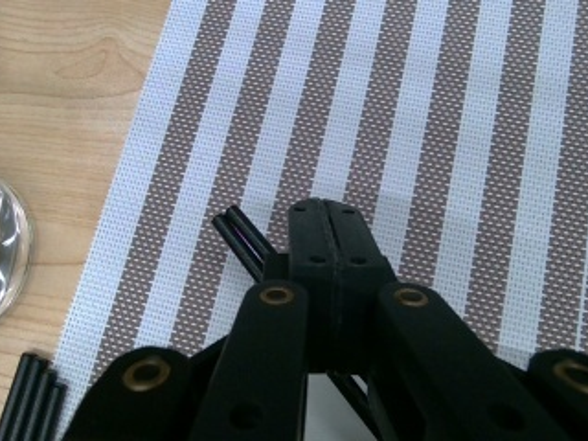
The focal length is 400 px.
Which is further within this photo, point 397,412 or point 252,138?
point 252,138

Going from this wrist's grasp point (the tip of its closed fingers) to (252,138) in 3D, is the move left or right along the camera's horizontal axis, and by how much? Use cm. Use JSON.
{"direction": "left", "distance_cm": 2.2}

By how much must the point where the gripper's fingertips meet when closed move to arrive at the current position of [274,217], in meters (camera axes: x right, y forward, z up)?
(-0.014, 0.025, 0.007)

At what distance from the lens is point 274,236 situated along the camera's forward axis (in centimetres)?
13.4

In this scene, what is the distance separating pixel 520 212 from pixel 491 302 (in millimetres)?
32

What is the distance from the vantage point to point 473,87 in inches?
5.59

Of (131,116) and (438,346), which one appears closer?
(438,346)

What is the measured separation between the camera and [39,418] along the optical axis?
12.6cm

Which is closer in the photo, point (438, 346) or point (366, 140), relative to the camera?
point (438, 346)

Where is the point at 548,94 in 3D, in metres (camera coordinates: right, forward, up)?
(0.089, 0.140, 0.044)

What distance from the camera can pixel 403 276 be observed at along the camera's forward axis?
5.15 inches

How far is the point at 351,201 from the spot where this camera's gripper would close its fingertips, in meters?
0.030

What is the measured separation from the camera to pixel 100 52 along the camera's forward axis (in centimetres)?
15.4

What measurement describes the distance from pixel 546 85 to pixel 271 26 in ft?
0.333

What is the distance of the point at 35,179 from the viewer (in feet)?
0.478

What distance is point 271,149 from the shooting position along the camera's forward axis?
14.2cm

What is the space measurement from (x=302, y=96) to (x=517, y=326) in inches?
4.13

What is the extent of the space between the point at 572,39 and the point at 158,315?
0.572ft

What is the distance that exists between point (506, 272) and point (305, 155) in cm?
7.6

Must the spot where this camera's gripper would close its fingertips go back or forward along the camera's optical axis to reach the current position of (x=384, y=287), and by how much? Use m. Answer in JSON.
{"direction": "back", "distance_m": 0.036}

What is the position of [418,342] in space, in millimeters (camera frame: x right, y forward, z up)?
(19, 62, -19)

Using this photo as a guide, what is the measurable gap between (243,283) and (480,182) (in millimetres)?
87

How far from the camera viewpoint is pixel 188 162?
143 millimetres

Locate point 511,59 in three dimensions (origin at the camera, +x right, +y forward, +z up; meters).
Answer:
(0.078, 0.143, 0.058)

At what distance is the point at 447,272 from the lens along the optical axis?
5.13 inches

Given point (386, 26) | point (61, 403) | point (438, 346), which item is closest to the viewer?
point (438, 346)

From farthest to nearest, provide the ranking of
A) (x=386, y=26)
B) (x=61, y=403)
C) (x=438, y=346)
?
(x=386, y=26) → (x=61, y=403) → (x=438, y=346)
